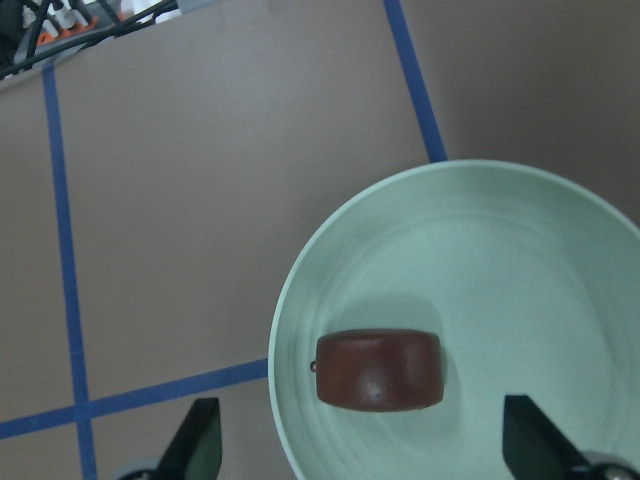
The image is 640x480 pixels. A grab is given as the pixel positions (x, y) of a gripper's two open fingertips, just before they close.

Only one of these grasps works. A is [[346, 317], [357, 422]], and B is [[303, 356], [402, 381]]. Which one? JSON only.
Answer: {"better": "A", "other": "finger_hits_object"}

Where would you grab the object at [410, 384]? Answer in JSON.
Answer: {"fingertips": [[376, 309], [383, 427]]}

